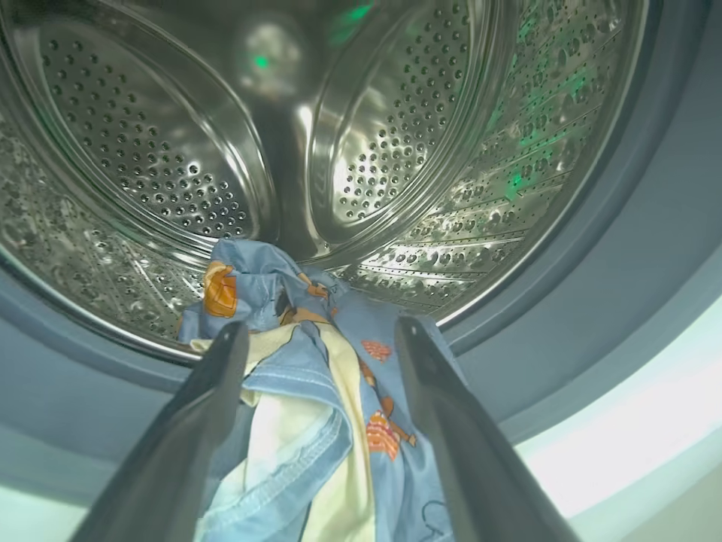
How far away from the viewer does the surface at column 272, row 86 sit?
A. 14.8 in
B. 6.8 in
A
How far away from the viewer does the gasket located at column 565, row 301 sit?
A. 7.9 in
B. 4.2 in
A
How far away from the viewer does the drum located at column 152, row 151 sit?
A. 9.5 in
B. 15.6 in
B
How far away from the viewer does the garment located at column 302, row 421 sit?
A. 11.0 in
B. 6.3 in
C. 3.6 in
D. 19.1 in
B
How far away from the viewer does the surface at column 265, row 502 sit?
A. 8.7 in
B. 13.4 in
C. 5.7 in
C
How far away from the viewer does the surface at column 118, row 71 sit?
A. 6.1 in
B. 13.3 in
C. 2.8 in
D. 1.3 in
B
